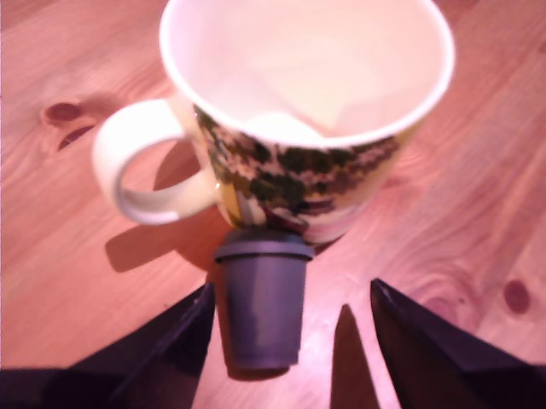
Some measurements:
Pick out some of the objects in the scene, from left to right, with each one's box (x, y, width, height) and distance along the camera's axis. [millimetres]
1. white patterned mug: [93, 0, 362, 244], 182 mm
2. dark gray plastic cup: [215, 228, 100, 141], 124 mm

